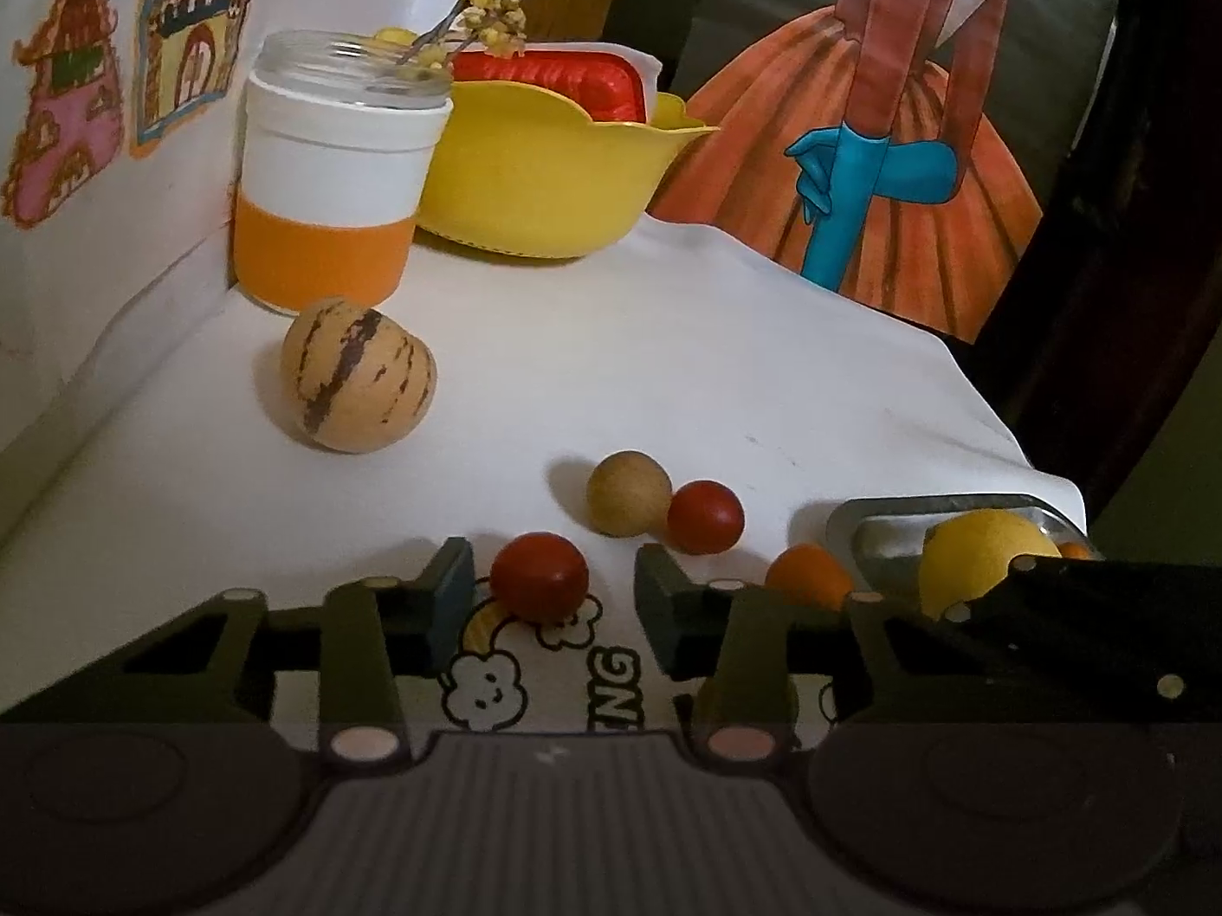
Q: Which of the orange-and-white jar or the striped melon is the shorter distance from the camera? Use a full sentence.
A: Of the orange-and-white jar and the striped melon, the lower depth value goes to the striped melon.
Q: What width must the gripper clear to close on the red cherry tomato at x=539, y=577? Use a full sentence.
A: The real width of the red cherry tomato at x=539, y=577 is roughly 25 millimetres.
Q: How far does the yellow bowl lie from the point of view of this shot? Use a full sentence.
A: The yellow bowl is at a depth of 291 millimetres.
